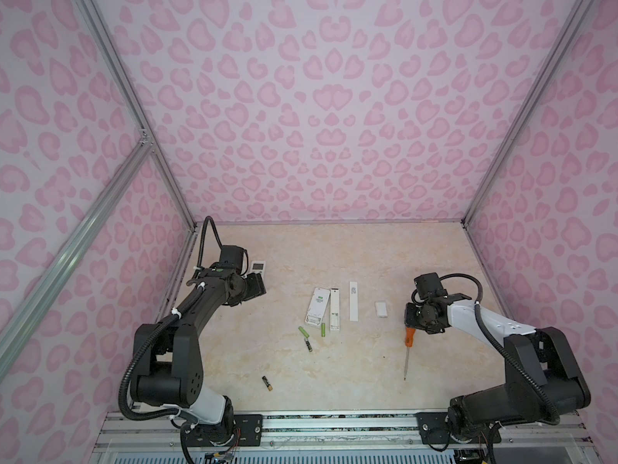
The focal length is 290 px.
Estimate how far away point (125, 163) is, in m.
0.839
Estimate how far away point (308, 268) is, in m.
1.079
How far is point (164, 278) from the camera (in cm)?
106.4
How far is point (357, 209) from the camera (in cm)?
121.7
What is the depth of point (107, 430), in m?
0.761
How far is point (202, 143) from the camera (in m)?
0.985
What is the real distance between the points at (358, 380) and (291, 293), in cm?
35.4
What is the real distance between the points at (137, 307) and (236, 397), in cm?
42.2
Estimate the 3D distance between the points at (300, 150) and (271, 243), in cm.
37.4
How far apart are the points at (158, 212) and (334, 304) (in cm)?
70.3
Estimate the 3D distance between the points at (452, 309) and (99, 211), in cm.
86.3
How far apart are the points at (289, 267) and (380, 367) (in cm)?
46.0
